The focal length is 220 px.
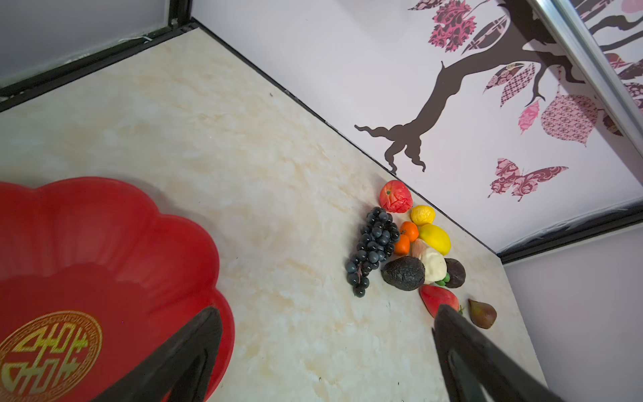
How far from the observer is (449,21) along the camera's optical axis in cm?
44.4

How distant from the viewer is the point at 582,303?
2.072 feet

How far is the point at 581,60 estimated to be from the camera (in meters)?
0.402

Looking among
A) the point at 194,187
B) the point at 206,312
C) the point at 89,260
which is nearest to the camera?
the point at 206,312

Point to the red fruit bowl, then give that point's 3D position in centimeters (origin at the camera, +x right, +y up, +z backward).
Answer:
(115, 240), at (-20.9, -4.5, -22.4)

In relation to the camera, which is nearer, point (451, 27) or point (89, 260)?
point (89, 260)

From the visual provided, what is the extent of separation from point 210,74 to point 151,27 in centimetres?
14.1

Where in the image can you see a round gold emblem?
(49,351)

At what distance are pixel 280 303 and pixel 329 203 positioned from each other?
0.197 m

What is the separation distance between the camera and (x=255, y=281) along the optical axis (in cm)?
29.2

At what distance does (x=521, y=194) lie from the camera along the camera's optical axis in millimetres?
687

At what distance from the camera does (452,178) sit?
67.8cm

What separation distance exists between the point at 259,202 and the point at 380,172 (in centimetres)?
36.9

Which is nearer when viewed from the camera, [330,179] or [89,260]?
[89,260]

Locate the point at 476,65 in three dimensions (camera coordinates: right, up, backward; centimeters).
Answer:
(33.0, 25.8, -48.7)

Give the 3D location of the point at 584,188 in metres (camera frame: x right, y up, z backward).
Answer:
(0.742, 0.010, -0.638)

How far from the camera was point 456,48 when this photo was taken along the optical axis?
0.471 meters

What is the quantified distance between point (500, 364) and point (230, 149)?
0.384 meters

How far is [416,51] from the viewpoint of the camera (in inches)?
19.07
